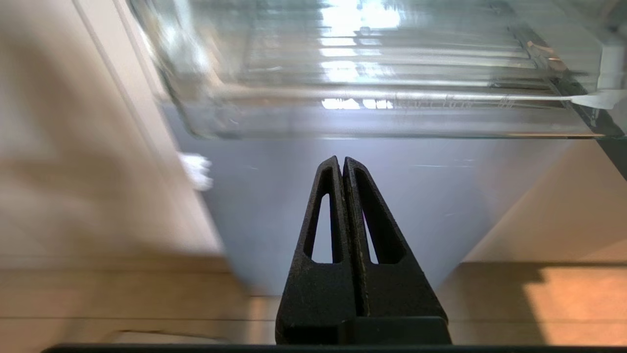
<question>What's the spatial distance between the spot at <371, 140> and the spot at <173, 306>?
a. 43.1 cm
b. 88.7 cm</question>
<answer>b</answer>
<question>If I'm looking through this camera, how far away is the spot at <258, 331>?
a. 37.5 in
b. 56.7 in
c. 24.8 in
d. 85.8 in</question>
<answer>a</answer>
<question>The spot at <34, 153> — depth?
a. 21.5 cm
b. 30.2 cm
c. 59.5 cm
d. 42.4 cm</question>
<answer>c</answer>
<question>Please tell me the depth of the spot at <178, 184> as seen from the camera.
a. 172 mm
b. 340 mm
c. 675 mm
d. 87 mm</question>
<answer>c</answer>
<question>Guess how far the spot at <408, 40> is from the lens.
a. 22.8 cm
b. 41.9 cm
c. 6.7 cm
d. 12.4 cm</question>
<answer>b</answer>
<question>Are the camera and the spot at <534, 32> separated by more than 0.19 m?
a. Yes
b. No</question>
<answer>a</answer>
